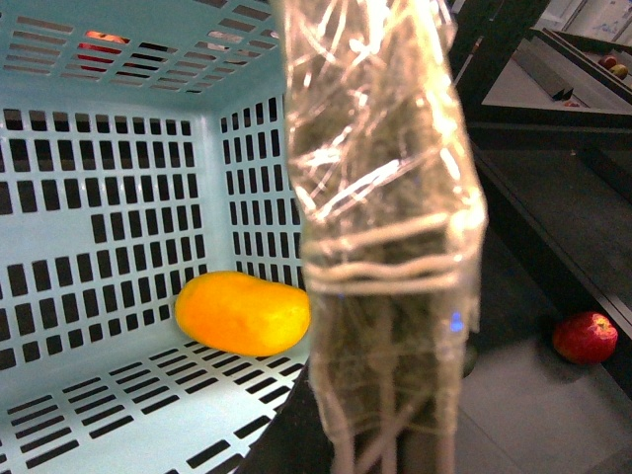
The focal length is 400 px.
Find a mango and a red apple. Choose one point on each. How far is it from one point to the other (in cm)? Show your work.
Mango: at (241, 311), depth: about 28.4 cm
Red apple: at (585, 337), depth: about 64.2 cm
Gap across the image: about 50.8 cm
Depth gap = 64.2 - 28.4 = 35.8 cm
Total distance = sqrt(gap across the image^2 + depth gap^2) = sqrt(50.8^2 + 35.8^2) = 62.1 cm
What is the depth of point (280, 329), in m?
0.28
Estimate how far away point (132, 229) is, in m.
0.30
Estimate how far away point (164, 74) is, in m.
0.26
